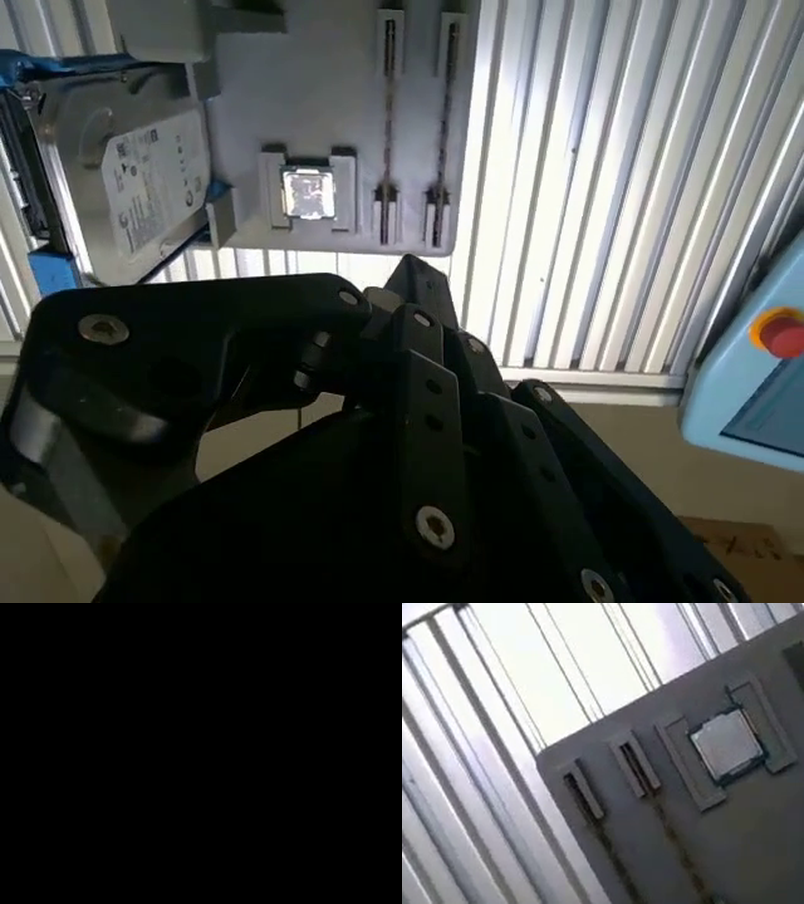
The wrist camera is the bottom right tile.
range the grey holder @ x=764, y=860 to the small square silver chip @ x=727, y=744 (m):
0.07
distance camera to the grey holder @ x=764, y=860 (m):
0.35
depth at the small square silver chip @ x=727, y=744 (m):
0.34
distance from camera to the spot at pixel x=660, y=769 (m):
0.35
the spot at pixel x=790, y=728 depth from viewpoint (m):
0.35
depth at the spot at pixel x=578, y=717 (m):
0.37
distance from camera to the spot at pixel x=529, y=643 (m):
0.37
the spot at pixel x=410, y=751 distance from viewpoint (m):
0.37
